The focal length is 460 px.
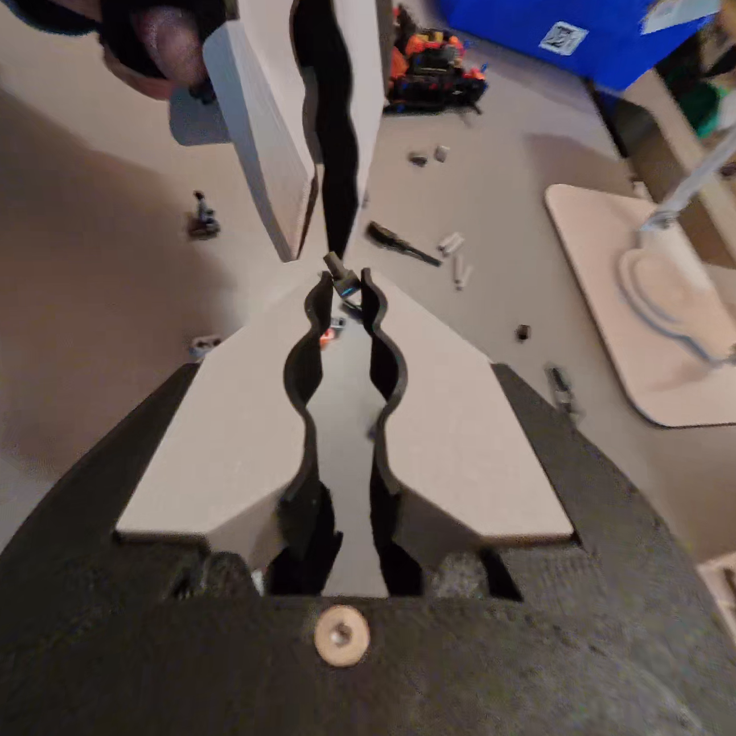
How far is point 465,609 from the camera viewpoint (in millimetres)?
55

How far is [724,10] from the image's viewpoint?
0.297m

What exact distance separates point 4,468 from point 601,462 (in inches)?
8.24

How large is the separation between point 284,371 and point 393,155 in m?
0.309

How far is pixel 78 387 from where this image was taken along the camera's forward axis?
20.0 cm

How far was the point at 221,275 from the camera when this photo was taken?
0.818 feet

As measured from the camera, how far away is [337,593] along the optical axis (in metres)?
0.215

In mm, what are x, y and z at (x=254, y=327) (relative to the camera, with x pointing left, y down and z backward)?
(26, -10, -103)

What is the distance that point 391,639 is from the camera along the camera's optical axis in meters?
0.053

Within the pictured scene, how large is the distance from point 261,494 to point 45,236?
8.90 inches

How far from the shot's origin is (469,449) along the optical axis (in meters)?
0.079

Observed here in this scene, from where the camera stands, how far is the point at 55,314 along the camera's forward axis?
207 millimetres

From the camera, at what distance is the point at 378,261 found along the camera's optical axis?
299 millimetres

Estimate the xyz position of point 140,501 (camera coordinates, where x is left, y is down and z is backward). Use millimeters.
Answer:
(34, 19, -68)

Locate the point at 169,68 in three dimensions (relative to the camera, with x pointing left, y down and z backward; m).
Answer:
(0.062, -0.094, -0.131)

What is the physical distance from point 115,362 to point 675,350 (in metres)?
0.400

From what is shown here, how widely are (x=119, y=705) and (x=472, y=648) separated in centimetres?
3.5

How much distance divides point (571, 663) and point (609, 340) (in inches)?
13.48
